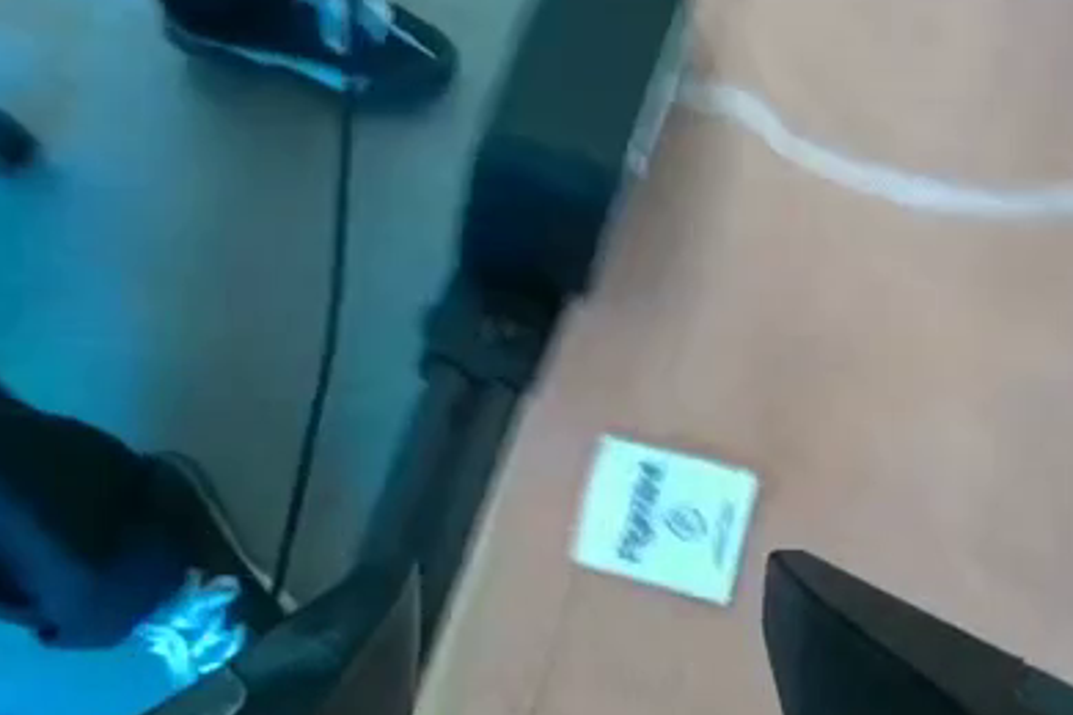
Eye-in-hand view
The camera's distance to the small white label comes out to 7 inches.
